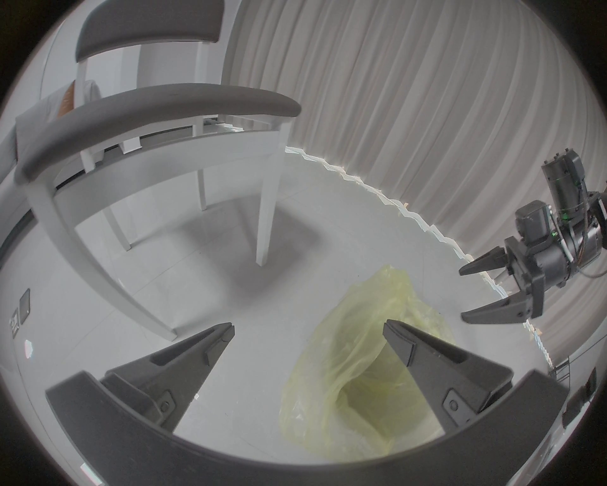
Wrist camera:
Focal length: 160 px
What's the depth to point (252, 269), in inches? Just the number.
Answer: 19.6
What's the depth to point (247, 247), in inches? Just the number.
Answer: 21.6
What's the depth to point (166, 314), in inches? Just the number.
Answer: 12.9
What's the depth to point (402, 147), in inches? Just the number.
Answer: 37.8
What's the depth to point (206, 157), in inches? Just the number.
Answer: 6.8
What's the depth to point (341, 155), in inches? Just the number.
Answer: 48.8
